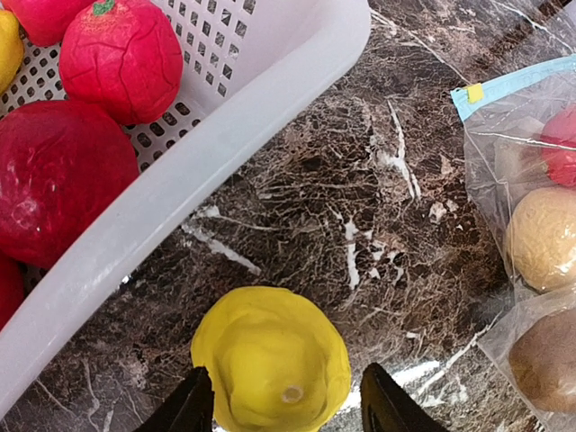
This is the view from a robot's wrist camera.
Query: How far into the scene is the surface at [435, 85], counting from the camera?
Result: 0.209m
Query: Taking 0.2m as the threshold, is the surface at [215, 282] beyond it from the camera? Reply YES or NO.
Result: NO
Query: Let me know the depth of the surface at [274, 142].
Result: 0.177m
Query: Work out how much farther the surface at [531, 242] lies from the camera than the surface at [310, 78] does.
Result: 0.077m
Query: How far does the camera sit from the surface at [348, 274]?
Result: 0.171m
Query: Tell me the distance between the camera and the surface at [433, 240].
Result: 0.184m
